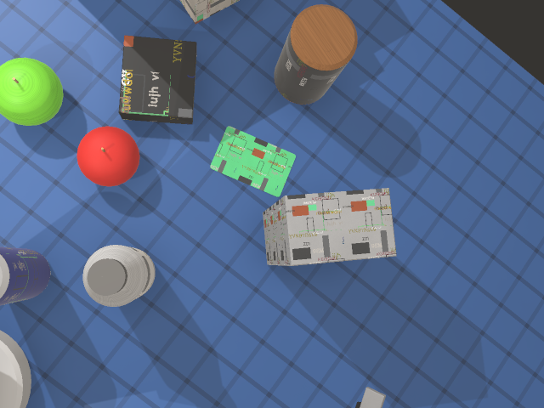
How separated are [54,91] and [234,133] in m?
0.193

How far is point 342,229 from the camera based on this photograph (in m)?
0.457

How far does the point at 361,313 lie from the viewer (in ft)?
2.020

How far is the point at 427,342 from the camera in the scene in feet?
2.042

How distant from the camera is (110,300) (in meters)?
0.469

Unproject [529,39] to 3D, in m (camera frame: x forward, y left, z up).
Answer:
(0.773, -0.370, 0.236)

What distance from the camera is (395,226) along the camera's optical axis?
2.073ft

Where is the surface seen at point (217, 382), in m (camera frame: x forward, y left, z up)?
(0.586, 0.059, -0.193)

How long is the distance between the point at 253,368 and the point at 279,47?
1.210 feet

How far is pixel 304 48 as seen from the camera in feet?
1.676

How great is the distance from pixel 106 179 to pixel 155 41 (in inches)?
6.37

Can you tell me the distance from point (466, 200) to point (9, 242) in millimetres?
518

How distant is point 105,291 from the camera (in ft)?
1.439

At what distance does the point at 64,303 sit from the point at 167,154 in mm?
194

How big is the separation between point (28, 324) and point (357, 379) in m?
0.360

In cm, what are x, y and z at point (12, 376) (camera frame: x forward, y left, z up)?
(52.7, 25.2, -16.8)

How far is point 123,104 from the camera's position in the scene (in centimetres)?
57.5

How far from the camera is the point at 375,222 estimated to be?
1.514 feet
